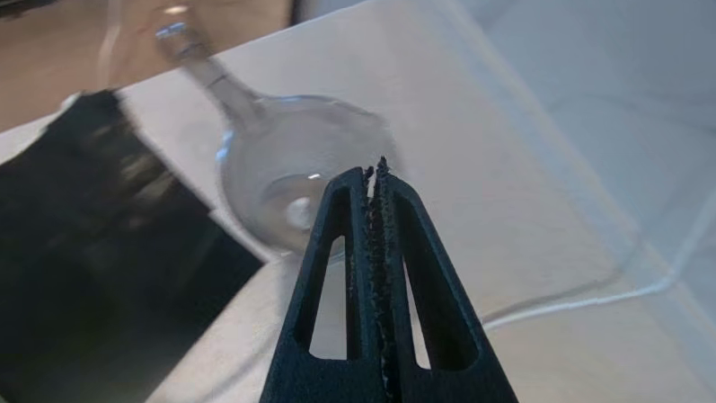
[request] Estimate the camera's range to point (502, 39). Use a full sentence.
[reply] Point (502, 39) has a depth from the camera of 0.689 metres.
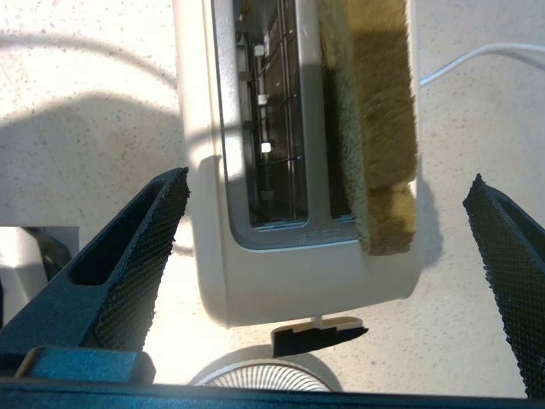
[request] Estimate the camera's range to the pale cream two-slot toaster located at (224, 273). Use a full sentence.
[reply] The pale cream two-slot toaster located at (224, 273) has a depth from the camera of 0.177 metres.
